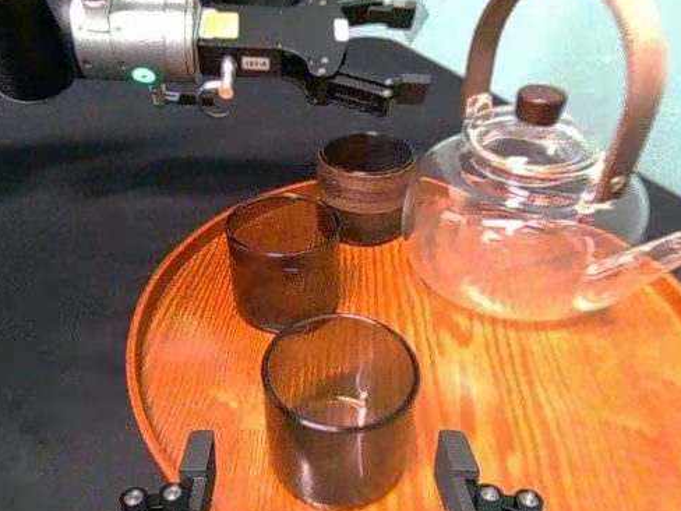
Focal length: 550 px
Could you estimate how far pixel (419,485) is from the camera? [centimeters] 24.9 centimeters
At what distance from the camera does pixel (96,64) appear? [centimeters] 35.7 centimeters
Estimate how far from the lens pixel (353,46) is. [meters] 0.824 meters
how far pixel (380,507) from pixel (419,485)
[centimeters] 2.2 centimeters
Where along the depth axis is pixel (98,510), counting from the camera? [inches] 9.3 inches
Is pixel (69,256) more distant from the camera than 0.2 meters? yep
